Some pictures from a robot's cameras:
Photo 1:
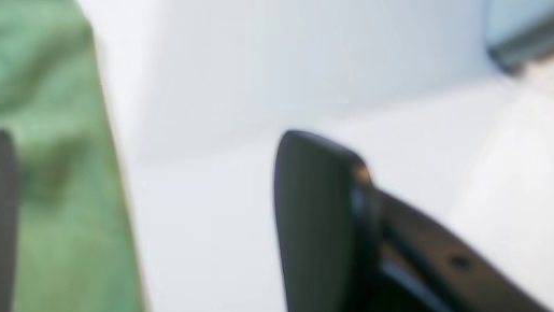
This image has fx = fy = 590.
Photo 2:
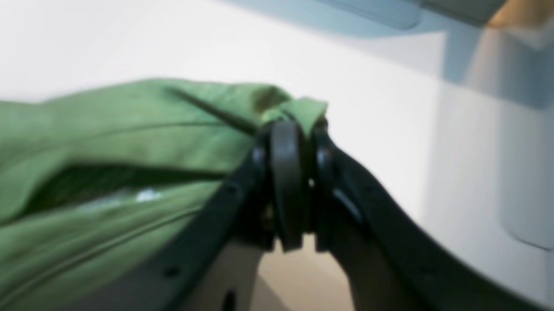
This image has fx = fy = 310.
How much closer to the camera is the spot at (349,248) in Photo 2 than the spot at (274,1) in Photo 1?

182 millimeters.

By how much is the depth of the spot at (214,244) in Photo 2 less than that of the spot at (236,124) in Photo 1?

176 millimeters.

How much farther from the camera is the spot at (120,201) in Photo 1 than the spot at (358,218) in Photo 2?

134 millimeters.

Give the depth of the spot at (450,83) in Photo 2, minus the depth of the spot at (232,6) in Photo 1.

101 millimeters.

